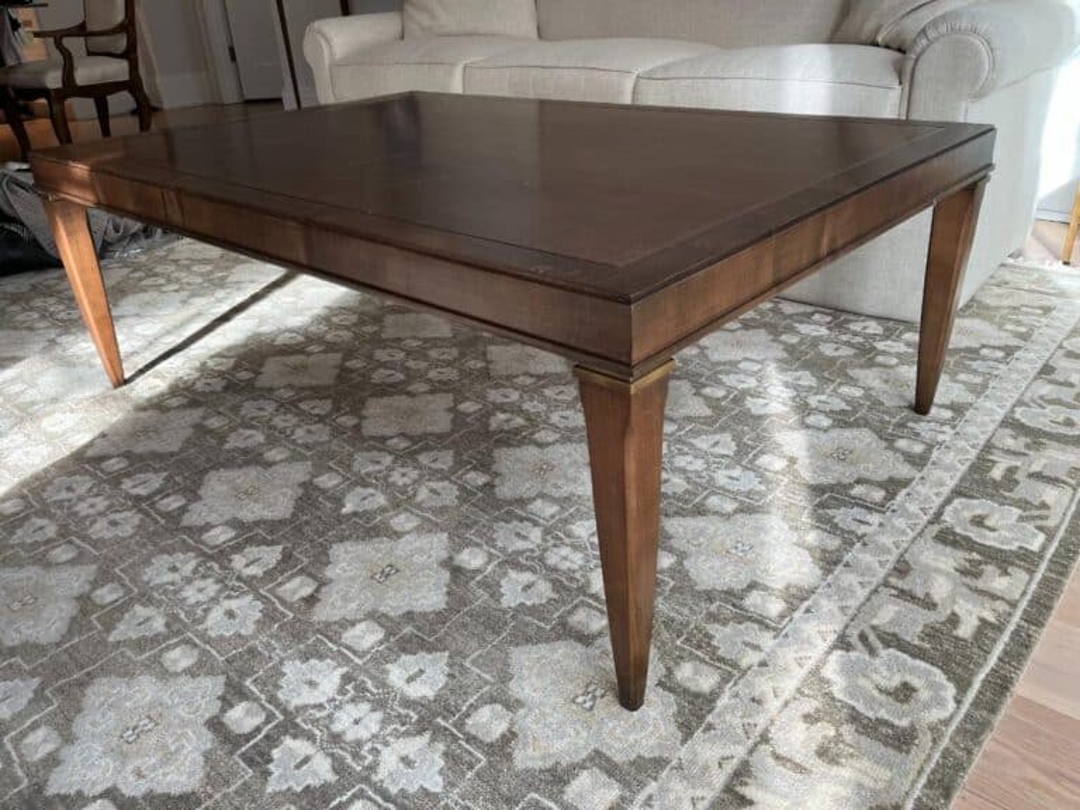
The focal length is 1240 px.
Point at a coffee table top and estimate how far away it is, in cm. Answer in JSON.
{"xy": [528, 177], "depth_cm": 183.8}
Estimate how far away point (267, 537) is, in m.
1.977
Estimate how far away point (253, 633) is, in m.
1.764
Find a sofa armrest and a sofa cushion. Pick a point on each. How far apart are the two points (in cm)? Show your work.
Sofa armrest: pixel (345, 44), depth ~ 401.3 cm
Sofa cushion: pixel (781, 79), depth ~ 264.8 cm
Gap across the image ~ 123.6 cm
Depth gap = 401.3 - 264.8 = 136.5 cm
Total distance = sqrt(gap across the image**2 + depth gap**2) = sqrt(123.6**2 + 136.5**2) = 184.1 cm
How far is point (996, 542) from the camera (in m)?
1.856
